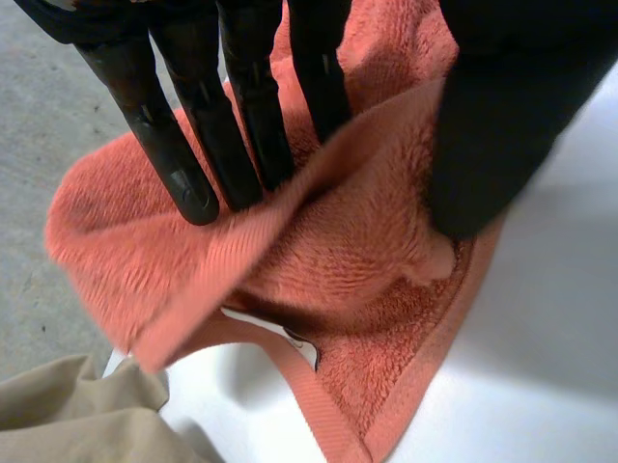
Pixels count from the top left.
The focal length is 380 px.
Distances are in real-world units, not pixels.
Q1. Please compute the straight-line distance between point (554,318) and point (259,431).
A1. 13.8 cm

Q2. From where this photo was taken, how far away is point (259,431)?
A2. 18.2 cm

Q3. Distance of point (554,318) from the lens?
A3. 11.5 cm

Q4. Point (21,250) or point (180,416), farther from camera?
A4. Point (21,250)

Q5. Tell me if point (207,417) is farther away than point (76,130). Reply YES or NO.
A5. NO

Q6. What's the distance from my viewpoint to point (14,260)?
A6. 53.4 cm

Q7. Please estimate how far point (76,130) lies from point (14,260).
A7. 21.8 cm

